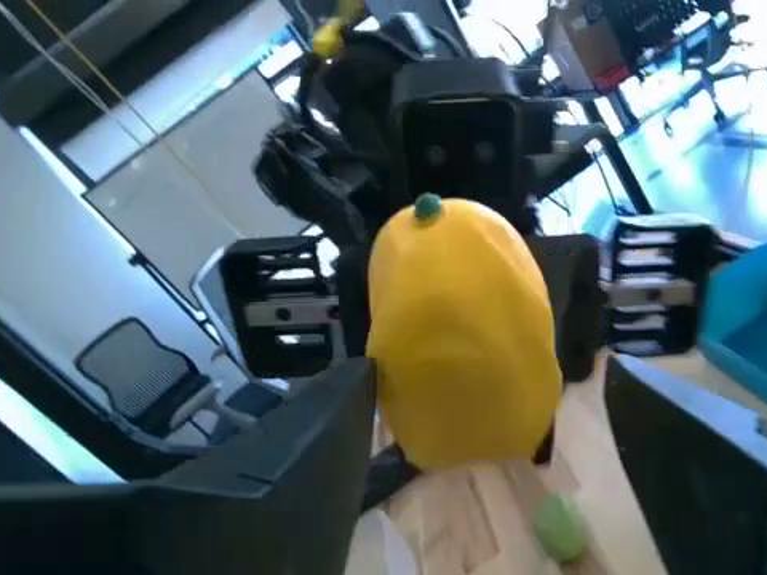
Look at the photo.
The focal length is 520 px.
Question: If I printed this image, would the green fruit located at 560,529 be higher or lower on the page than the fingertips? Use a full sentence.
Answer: In the image, the green fruit located at 560,529 appears lower than the fingertips.

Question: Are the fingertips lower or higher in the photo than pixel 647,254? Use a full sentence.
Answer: The fingertips are lower in the photo.

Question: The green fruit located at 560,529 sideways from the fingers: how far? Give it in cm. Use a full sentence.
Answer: The sideways correction needed to align the end effector with the green fruit located at 560,529 is 8.3 centimetres to the right.

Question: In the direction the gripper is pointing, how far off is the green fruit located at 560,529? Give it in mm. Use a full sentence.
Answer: The along-axis distance from the fingertips to the green fruit located at 560,529 works out to 249 millimetres.

